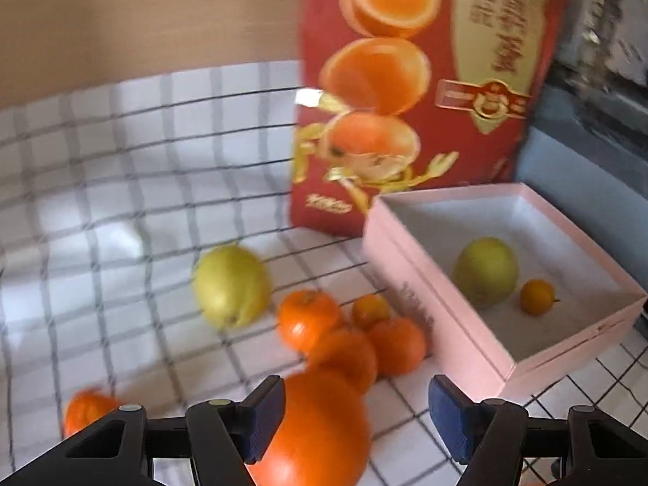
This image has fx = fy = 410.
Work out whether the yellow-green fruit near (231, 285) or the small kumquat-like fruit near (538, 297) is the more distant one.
The small kumquat-like fruit is the farther one.
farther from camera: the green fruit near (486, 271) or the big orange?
Farther: the green fruit
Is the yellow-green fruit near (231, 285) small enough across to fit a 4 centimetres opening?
Nope.
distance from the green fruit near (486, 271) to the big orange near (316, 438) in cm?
That's roughly 20.8 centimetres.
